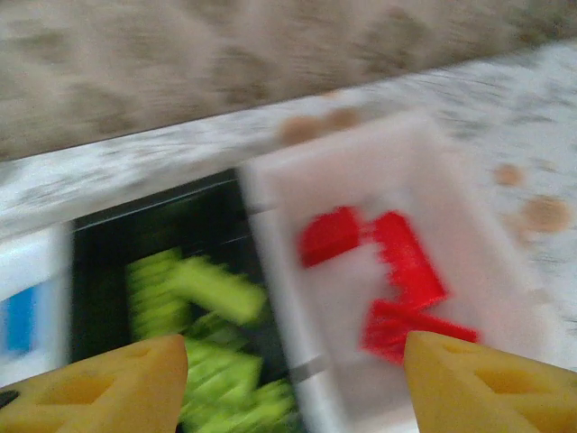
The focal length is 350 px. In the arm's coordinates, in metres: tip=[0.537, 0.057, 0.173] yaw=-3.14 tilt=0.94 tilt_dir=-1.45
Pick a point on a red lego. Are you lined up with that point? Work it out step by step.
Red lego: at (334, 234)
Where the gripper would land, going straight down: (321, 372)
Error right in the image ≈ 0.009 m
Error up in the image ≈ 0.092 m
Image right, in the arm's axes = (cos(yaw), sin(yaw)) = (cos(-3.14), sin(-3.14)) = (-1.000, -0.002)
Image up, in the arm's axes = (-sin(yaw), cos(yaw)) = (0.002, -1.000)
Move = error right × image right + error up × image up = 0.009 × (-1.000, -0.002) + 0.092 × (0.002, -1.000) = (-0.009, -0.092) m
Target = tip + move = (0.537, 0.057) + (-0.009, -0.092) = (0.528, -0.035) m
Length of the move = √((-0.009)² + (-0.092)²) = 0.092 m
Lined up (within 0.02 m)? 0.092 ≥ 0.02, so no
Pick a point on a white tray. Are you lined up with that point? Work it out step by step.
White tray: at (393, 162)
Where the gripper would land, going straight down: (321, 372)
Error right in the image ≈ 0.054 m
Error up in the image ≈ 0.134 m
Image right, in the arm's axes = (cos(yaw), sin(yaw)) = (cos(-3.14), sin(-3.14)) = (-1.000, -0.002)
Image up, in the arm's axes = (-sin(yaw), cos(yaw)) = (0.002, -1.000)
Move = error right × image right + error up × image up = 0.054 × (-1.000, -0.002) + 0.134 × (0.002, -1.000) = (-0.054, -0.134) m
Target = tip + move = (0.537, 0.057) + (-0.054, -0.134) = (0.483, -0.077) m
Length of the move = √((-0.054)² + (-0.134)²) = 0.144 m
Lined up (within 0.02 m)? 0.144 ≥ 0.02, so no
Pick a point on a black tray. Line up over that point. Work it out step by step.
Black tray: at (199, 216)
Where the gripper would land, going straight down: (321, 372)
Error right in the image ≈ -0.078 m
Error up in the image ≈ 0.099 m
Image right, in the arm's axes = (cos(yaw), sin(yaw)) = (cos(-3.14), sin(-3.14)) = (-1.000, -0.002)
Image up, in the arm's axes = (-sin(yaw), cos(yaw)) = (0.002, -1.000)
Move = error right × image right + error up × image up = -0.078 × (-1.000, -0.002) + 0.099 × (0.002, -1.000) = (0.078, -0.099) m
Target = tip + move = (0.537, 0.057) + (0.078, -0.099) = (0.615, -0.042) m
Length of the move = √(0.078² + (-0.099)²) = 0.126 m
Lined up before the move (within 0.02 m)? 0.126 ≥ 0.02, so no
